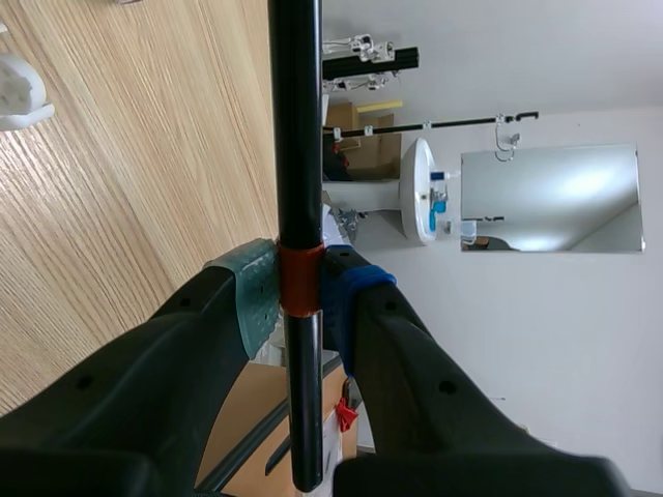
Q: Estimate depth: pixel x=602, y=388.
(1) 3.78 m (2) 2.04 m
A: 2
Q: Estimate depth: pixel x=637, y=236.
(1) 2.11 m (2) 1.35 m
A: 1
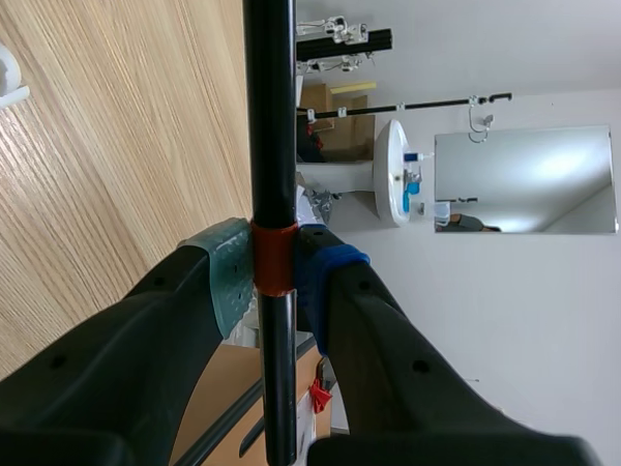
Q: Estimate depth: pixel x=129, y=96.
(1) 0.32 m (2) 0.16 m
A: 1
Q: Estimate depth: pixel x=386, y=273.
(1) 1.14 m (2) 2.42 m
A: 2
